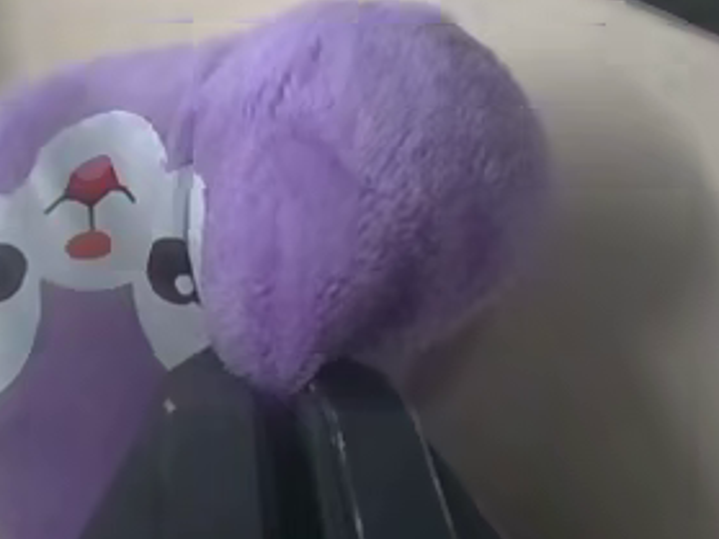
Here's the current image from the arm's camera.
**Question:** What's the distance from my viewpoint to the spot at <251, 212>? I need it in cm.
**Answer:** 8.9 cm or so.

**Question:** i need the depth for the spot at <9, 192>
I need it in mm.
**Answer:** I'd say 123 mm.

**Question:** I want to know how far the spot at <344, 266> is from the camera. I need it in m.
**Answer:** Roughly 0.084 m.

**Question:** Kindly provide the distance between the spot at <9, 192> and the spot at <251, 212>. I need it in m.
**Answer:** The distance is about 0.048 m.

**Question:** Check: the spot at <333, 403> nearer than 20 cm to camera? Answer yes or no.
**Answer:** yes

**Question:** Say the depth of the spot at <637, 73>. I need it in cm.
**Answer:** Looks like 13.4 cm.

